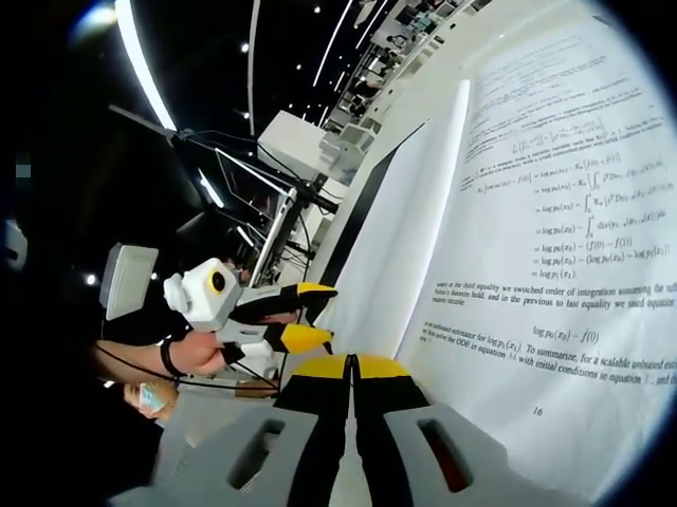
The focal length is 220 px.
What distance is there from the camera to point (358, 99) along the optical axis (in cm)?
407.4

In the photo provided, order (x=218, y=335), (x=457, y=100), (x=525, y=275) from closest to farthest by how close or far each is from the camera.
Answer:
1. (x=525, y=275)
2. (x=457, y=100)
3. (x=218, y=335)

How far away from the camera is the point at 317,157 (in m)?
4.09

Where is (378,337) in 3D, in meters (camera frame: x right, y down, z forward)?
(0.019, 0.050, 0.133)

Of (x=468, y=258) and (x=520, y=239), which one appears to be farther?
(x=468, y=258)

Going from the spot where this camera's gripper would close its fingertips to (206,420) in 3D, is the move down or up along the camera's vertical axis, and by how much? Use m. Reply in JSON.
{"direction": "down", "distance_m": 0.169}

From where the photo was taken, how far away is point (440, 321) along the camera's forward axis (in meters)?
0.09

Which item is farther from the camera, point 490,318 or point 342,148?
point 342,148

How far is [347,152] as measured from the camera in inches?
136.14

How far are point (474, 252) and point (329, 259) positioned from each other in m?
0.33

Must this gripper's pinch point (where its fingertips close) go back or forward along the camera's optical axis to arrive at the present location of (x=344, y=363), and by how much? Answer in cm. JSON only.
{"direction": "back", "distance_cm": 3.0}

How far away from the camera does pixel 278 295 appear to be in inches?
10.31

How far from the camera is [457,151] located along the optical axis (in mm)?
134

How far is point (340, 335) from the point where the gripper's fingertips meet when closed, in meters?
0.07

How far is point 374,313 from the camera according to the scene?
0.15m

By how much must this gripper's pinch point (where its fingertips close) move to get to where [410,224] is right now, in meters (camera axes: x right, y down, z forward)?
(0.044, -0.087, 0.037)

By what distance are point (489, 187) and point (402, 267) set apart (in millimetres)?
77

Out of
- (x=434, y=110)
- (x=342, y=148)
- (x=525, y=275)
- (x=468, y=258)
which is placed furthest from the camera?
(x=342, y=148)

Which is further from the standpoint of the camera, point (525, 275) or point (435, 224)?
point (435, 224)

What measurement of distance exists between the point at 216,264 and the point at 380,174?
0.930ft

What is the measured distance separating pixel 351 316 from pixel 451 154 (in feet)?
0.51

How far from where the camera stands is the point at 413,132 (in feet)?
0.97

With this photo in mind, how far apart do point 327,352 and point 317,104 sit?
19.126 ft

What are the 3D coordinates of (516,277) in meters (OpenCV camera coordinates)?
(0.060, 0.007, 0.063)

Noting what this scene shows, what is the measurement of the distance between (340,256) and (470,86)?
29.0 cm

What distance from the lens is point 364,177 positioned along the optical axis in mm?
475

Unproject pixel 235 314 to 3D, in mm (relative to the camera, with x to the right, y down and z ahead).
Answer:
(-139, 70, 246)
